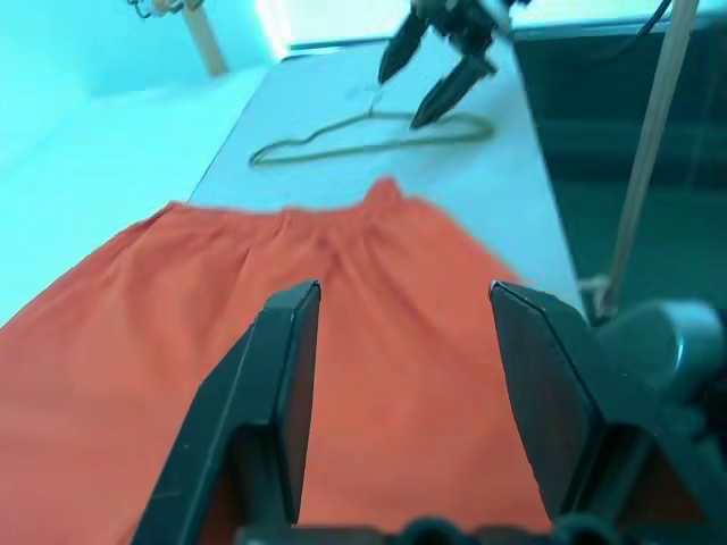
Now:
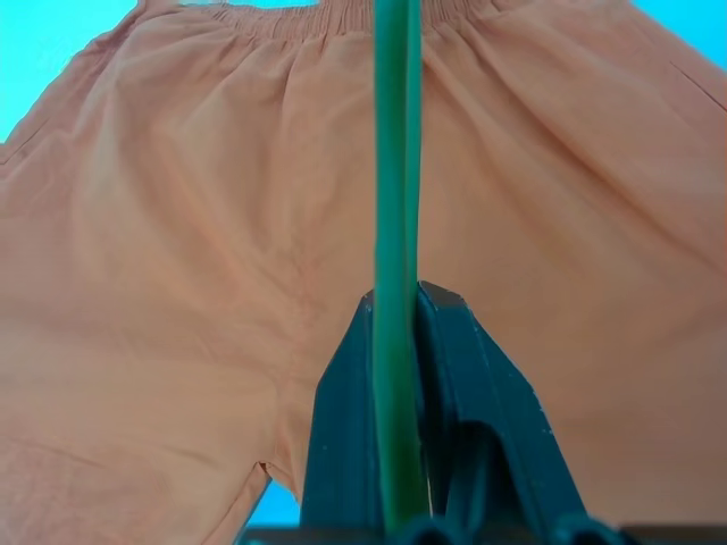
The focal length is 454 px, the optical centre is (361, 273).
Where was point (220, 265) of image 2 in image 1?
[171, 375]
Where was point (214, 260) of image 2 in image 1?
[167, 371]
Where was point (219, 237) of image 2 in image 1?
[176, 356]
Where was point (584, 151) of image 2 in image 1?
[427, 310]
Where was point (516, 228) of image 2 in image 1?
[378, 360]
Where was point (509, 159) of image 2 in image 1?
[378, 313]
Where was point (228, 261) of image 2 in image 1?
[177, 373]
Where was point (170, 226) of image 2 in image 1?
[145, 346]
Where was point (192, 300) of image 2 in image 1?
[144, 400]
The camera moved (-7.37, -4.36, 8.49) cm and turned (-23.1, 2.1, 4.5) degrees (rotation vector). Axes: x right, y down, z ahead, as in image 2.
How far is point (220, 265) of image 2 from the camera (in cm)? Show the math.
Same point in image 1: (171, 375)
Lens distortion: small
Without the rotation = (171, 375) rotated by (23.1, -2.1, -4.5) degrees = (155, 205)
Disparity in x = 155 − 220 = -65 px
Pixels from centre = 155 − 361 = -206 px
Depth = (focal length × move right − pixels from centre × move ahead) / disparity = (454 × (-7.37) − (-206) × 8.49) / (-65) = (-3345.98 − (-1748.94)) / (-65) = -1597.04 / (-65) = 24.6 cm
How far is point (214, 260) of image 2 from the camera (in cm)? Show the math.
Same point in image 1: (167, 371)
Lens distortion: small
Without the rotation = (167, 371) rotated by (23.1, -2.1, -4.5) degrees = (150, 202)
Disparity in x = 150 − 214 = -64 px
Pixels from centre = 150 − 361 = -211 px
Depth = (focal length × move right − pixels from centre × move ahead) / disparity = (454 × (-7.37) − (-211) × 8.49) / (-64) = (-3345.98 − (-1791.39)) / (-64) = -1554.59 / (-64) = 24.3 cm
